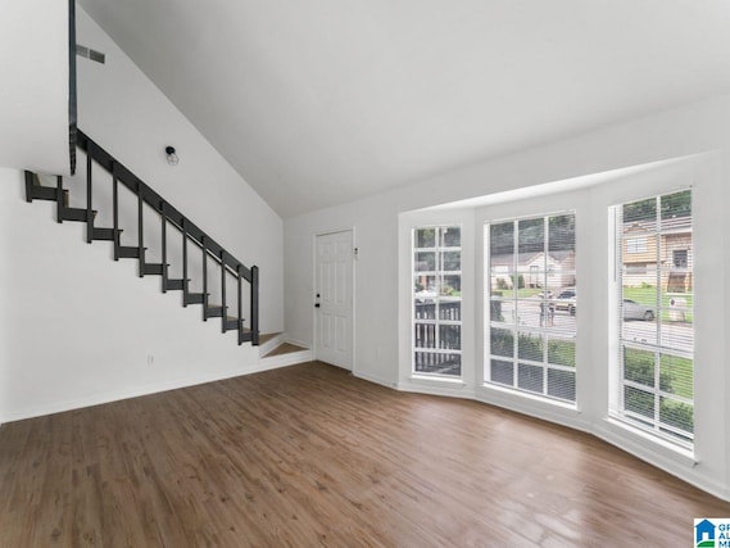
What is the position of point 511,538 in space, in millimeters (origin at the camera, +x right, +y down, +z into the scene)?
(759, 1378, 1836)

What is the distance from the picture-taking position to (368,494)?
2.20m

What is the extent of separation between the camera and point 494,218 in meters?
3.73

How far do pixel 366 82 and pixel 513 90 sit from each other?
1227 millimetres

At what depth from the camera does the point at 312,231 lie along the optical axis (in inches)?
225

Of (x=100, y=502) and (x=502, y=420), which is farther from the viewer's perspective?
(x=502, y=420)

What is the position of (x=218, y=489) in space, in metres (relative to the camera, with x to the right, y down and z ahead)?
(-0.95, 1.40, 2.26)

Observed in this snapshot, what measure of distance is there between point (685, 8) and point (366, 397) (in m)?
3.87

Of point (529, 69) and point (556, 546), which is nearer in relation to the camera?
point (556, 546)

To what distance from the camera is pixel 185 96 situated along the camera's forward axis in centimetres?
483

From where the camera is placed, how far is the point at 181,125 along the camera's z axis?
5.35 m

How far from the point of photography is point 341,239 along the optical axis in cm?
518

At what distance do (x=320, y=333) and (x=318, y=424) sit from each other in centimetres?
240

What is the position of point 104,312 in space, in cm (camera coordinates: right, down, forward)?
(-292, 43, 388)

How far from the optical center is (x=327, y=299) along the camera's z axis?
5429 mm

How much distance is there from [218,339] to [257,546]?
326cm

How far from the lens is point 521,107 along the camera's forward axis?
2653mm

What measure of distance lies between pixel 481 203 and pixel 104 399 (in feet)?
15.1

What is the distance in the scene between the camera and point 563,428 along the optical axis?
318 cm

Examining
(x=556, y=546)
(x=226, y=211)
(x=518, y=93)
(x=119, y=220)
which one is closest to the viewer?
(x=556, y=546)

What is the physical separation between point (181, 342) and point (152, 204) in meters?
1.76

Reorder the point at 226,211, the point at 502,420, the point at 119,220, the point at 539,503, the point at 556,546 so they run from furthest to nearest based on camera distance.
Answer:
1. the point at 226,211
2. the point at 119,220
3. the point at 502,420
4. the point at 539,503
5. the point at 556,546

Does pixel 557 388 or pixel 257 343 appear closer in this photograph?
pixel 557 388
